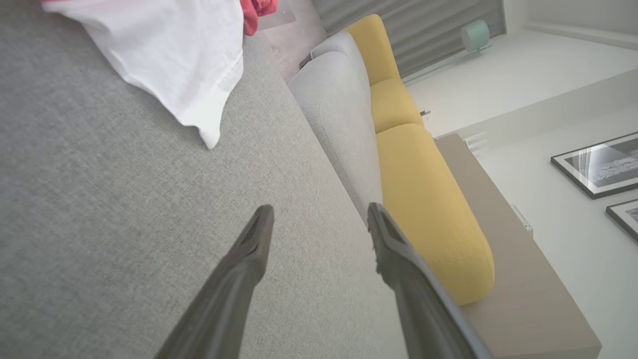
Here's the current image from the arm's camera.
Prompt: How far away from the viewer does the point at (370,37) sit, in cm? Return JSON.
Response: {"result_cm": 253.7}

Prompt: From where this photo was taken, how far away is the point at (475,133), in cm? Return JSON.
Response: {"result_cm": 192.0}

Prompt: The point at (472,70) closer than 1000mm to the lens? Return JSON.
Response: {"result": false}

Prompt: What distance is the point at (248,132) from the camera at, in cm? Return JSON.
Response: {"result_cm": 23.6}

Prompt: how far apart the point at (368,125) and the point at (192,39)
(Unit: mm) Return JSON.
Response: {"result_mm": 1111}

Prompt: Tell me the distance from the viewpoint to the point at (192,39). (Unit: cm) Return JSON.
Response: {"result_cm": 16.2}

